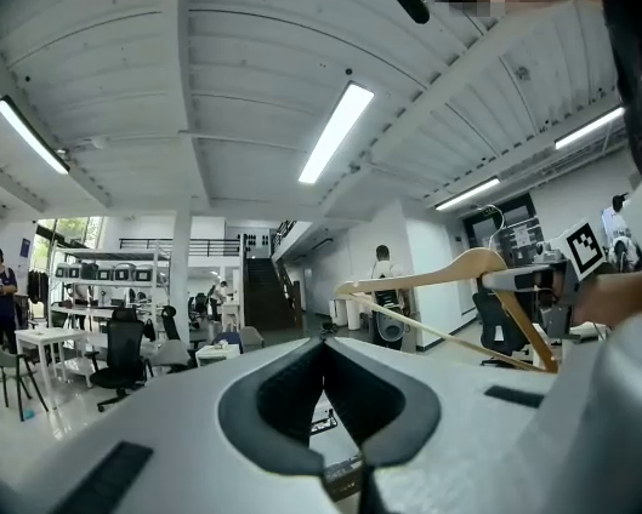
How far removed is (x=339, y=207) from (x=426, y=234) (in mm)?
1815

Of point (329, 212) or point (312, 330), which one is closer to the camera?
point (329, 212)

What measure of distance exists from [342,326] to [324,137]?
3.90m

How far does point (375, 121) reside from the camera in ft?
5.19

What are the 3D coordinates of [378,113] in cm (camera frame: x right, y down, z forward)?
(56.7, -140.9, 147.0)

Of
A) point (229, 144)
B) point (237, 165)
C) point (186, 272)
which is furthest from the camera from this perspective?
point (186, 272)

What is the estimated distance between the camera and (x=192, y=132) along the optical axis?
1209 millimetres

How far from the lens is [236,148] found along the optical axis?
69.65 inches

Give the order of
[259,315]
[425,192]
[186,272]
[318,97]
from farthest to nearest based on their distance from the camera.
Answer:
1. [259,315]
2. [425,192]
3. [186,272]
4. [318,97]

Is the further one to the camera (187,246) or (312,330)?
(312,330)

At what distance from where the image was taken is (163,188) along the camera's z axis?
7.150 ft

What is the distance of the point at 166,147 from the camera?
1.48 m

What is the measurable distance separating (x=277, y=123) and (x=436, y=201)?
3223 mm

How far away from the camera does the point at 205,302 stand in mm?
6144

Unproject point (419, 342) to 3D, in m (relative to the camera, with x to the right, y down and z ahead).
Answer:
(1.676, 1.472, 2.776)

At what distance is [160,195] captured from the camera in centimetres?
232.9

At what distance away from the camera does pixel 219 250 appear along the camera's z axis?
7.03 meters

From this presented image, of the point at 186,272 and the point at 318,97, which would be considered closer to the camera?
the point at 318,97

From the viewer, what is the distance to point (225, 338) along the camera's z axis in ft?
6.28

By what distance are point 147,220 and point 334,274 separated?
7498 millimetres

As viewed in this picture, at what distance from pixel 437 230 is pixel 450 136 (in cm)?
218.6

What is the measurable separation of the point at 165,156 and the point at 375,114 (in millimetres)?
2420

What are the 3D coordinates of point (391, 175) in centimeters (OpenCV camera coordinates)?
(109.1, -126.0, 257.9)
